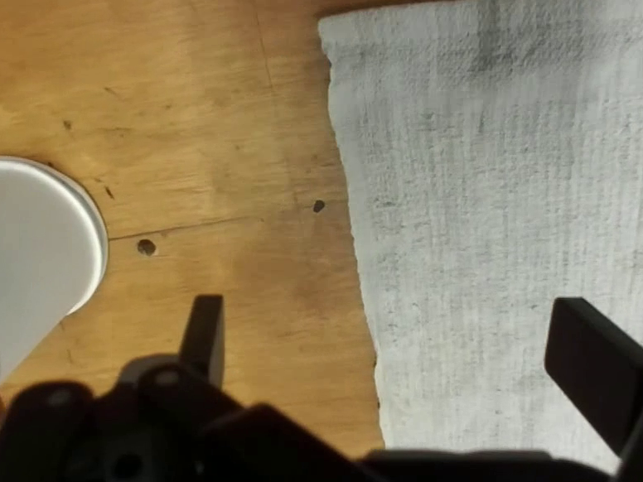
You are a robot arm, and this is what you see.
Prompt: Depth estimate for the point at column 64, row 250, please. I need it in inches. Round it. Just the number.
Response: 11

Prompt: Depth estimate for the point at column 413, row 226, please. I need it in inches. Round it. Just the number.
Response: 12

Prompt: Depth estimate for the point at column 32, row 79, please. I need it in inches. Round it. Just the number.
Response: 11

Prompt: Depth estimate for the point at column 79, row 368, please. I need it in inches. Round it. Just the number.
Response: 14

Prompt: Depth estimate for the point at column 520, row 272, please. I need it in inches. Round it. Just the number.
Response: 12

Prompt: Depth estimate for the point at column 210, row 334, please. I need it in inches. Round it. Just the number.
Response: 5

